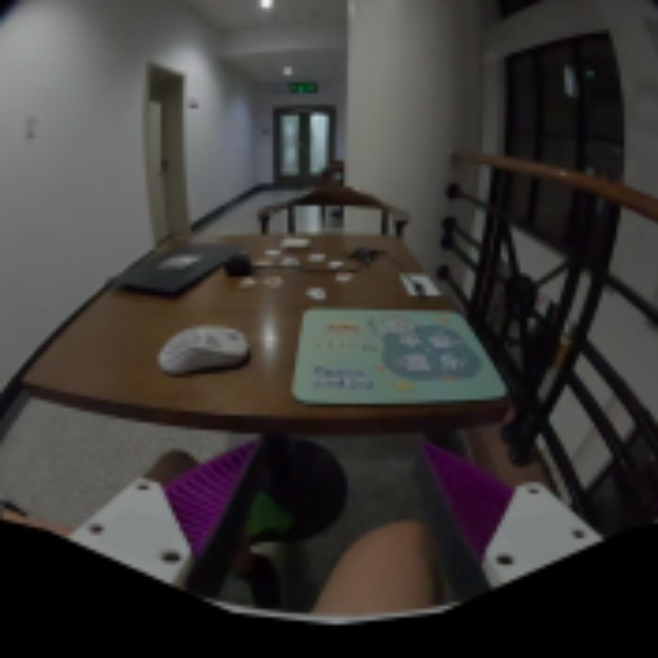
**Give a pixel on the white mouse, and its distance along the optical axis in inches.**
(207, 349), 15 inches

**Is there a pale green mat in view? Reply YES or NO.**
YES

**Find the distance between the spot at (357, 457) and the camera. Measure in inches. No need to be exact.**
46 inches

